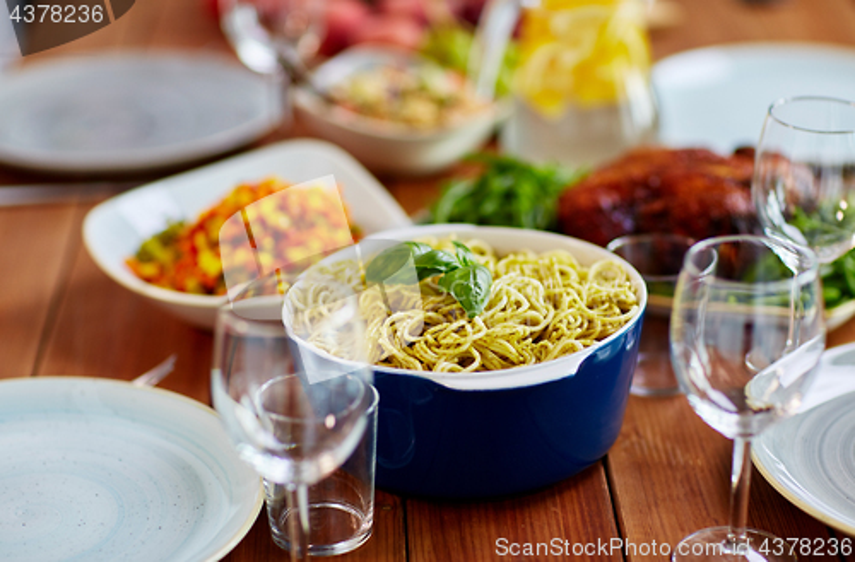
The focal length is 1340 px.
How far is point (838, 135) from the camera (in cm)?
85.6
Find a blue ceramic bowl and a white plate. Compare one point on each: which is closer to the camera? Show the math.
Blue ceramic bowl: at (505, 403), depth ≈ 76.8 cm
White plate: at (204, 192), depth ≈ 116.7 cm
Compare the depths: 76.8 < 116.7
Closer to the camera: blue ceramic bowl
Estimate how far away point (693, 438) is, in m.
0.892
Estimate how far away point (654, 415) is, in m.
0.920
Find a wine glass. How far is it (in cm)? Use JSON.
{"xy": [742, 359], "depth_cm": 79.8}
